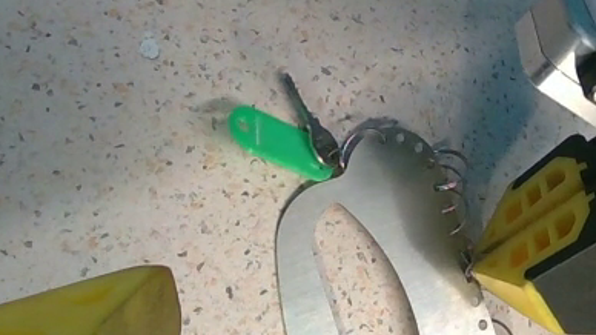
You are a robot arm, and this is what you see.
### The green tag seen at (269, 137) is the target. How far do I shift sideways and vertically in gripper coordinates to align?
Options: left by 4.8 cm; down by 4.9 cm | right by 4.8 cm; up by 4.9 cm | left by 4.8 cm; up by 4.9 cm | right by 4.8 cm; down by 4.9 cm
left by 4.8 cm; down by 4.9 cm

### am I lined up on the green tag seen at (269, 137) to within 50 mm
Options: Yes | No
No

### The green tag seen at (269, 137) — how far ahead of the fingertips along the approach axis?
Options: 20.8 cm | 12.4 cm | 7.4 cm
12.4 cm

